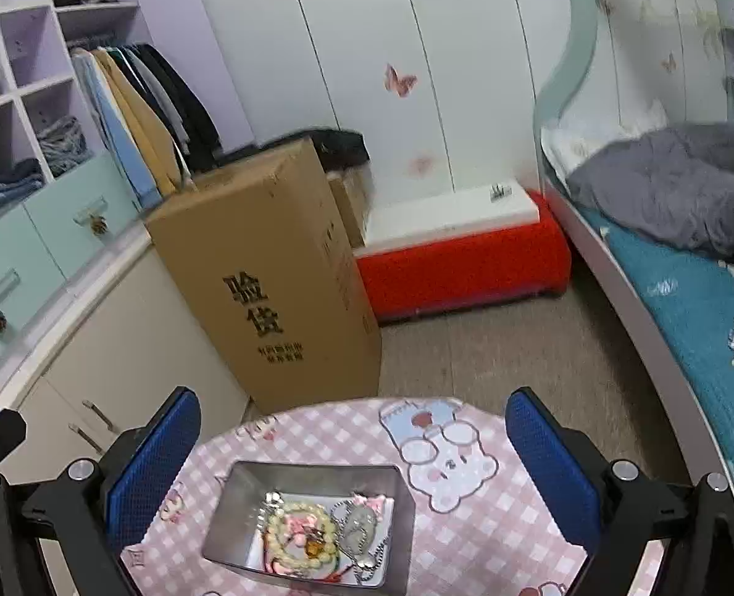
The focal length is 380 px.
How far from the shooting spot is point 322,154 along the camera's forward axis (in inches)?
45.45

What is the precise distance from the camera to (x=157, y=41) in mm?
1063

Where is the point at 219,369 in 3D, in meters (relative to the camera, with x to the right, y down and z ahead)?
(-0.482, 0.239, 1.174)

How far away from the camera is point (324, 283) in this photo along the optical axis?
3.202 feet

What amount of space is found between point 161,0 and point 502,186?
1.557 meters

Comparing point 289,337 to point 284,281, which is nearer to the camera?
point 284,281

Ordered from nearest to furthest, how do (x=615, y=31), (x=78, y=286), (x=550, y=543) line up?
1. (x=550, y=543)
2. (x=78, y=286)
3. (x=615, y=31)

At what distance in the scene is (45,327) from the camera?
0.667m

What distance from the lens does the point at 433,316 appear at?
4.997 feet

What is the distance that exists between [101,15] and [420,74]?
4.065ft

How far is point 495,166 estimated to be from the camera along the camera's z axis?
141.8cm

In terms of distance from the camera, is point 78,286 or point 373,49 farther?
point 373,49

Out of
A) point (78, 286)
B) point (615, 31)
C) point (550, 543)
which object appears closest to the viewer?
point (550, 543)

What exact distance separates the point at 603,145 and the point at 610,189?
0.301m

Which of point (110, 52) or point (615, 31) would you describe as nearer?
point (110, 52)

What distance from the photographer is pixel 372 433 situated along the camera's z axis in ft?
1.167

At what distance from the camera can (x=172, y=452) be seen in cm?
8.5

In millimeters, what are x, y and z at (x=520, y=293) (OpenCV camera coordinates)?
(587, -12, 1376)

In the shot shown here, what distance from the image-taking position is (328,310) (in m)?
1.031

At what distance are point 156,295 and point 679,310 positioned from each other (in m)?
1.319

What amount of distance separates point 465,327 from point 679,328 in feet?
2.857

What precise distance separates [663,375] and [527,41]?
1.206 m

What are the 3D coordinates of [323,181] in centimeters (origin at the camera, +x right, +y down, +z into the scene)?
(-12.7, -34.1, 107.5)
